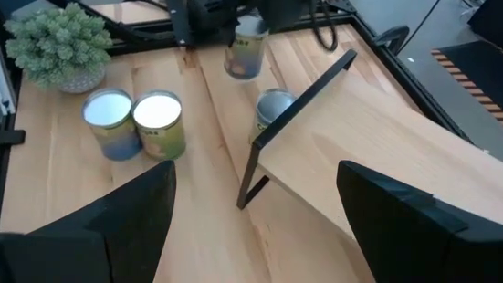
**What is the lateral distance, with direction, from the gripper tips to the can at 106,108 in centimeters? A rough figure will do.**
19 cm to the left.

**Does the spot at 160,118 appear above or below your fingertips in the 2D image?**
Above.

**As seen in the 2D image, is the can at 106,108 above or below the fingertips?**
Above.

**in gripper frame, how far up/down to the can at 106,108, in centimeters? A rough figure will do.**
7 cm down.

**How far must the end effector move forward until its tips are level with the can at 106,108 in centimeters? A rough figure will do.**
29 cm.

